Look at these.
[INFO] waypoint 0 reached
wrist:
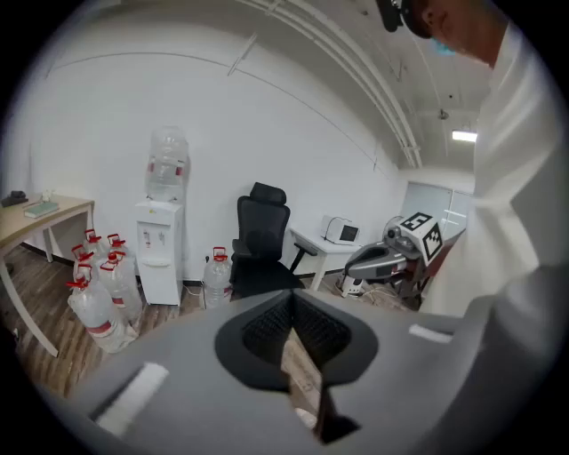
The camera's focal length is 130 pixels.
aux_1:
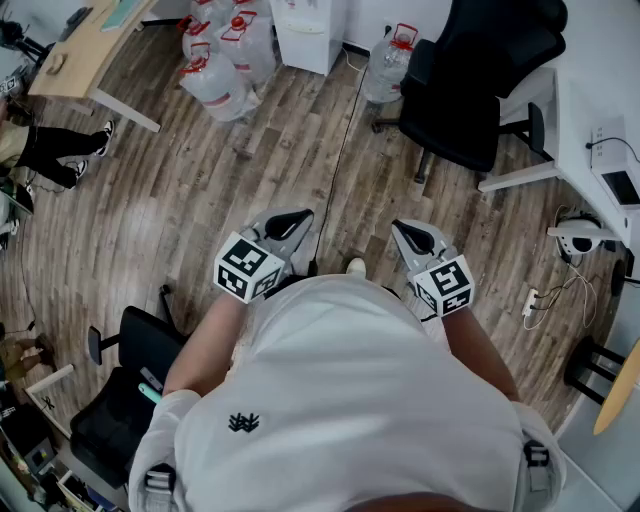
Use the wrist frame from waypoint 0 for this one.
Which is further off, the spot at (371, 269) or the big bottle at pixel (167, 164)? big bottle at pixel (167, 164)
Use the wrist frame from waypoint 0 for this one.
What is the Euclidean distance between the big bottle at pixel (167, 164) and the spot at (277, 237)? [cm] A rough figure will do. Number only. 108
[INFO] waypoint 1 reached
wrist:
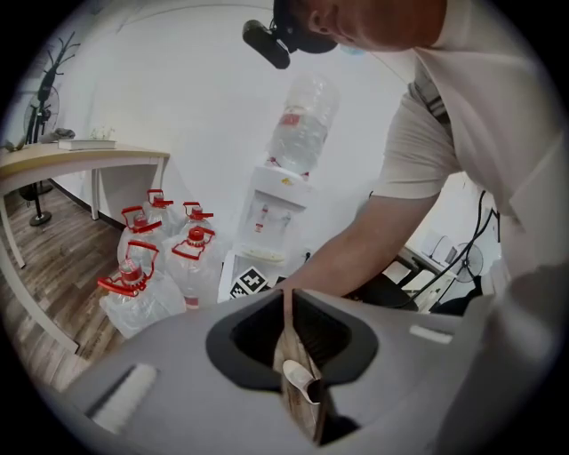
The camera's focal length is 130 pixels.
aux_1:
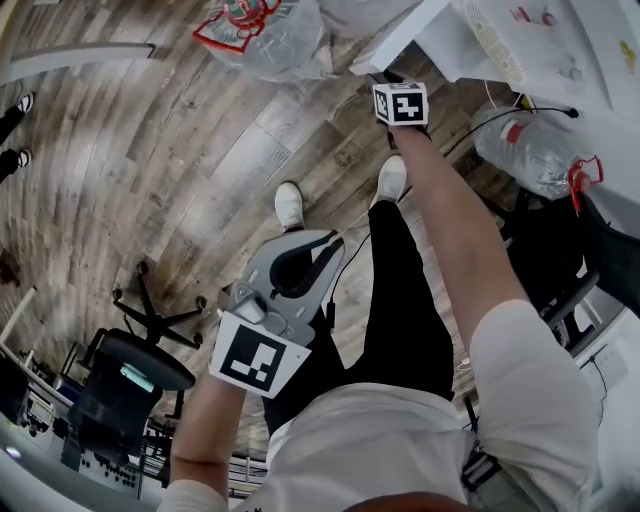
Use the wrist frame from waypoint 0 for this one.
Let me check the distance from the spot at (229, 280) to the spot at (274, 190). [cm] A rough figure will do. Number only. 88
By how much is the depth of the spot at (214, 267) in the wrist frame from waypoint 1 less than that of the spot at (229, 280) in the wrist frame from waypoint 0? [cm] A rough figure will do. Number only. 40
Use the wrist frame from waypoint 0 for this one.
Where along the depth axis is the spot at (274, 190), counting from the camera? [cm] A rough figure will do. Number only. 127
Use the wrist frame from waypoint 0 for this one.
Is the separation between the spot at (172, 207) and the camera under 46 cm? No
